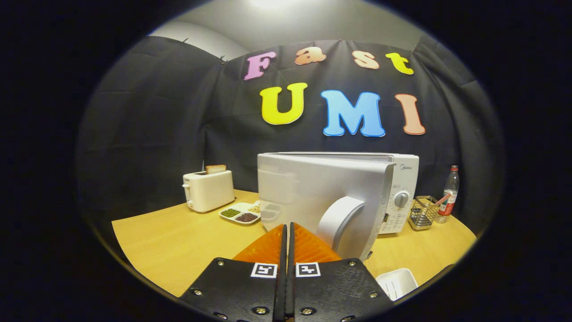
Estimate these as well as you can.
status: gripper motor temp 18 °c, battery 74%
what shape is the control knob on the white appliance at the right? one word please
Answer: round
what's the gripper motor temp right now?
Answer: 18 °c
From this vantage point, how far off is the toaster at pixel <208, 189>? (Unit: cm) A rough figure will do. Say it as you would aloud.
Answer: Forty-nine centimetres
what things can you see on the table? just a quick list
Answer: toaster, sectioned food dish, microwave, basket, bottle, white container
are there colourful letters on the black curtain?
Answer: yes, there are colourful letters up on the black curtain.
